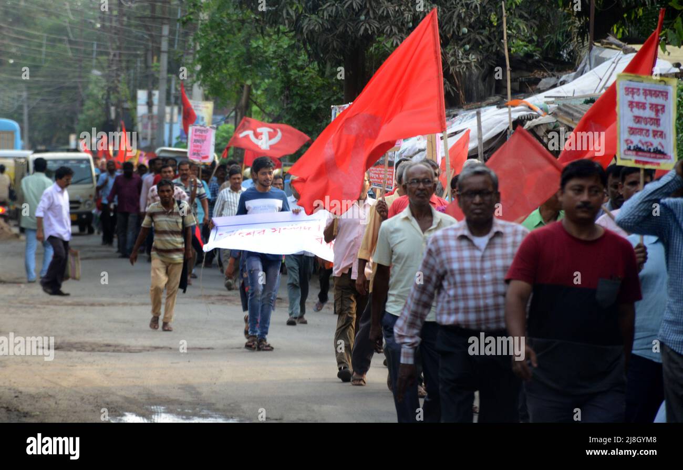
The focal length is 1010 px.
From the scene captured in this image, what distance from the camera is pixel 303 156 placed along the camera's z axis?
27.5 feet

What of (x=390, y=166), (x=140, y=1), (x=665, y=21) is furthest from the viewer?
(x=140, y=1)

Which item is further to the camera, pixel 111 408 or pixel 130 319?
pixel 130 319

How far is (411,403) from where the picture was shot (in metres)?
5.89

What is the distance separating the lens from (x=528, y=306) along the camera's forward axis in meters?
4.73

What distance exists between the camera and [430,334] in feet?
18.8

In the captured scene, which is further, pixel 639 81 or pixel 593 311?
pixel 639 81

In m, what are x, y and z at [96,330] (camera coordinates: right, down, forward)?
(-2.86, 1.12, 11.78)

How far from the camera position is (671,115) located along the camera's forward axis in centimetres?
532

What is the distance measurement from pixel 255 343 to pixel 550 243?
6301 millimetres

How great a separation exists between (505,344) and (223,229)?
6355 millimetres

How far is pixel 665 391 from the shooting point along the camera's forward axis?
4867mm

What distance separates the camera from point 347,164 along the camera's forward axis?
802cm

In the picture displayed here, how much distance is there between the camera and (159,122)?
34.8 metres

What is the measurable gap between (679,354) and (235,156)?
25.4m

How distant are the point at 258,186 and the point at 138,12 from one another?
30.1m

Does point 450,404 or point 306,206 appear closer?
point 450,404

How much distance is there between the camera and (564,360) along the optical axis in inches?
176

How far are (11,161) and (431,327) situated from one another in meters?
30.5

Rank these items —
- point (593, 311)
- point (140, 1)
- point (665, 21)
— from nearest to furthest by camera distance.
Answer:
1. point (593, 311)
2. point (665, 21)
3. point (140, 1)

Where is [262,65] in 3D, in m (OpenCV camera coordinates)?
(-1.99, -4.26, 25.42)

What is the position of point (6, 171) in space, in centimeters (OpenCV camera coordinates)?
(-1108, -209, 3338)

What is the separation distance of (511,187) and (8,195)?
81.6 feet
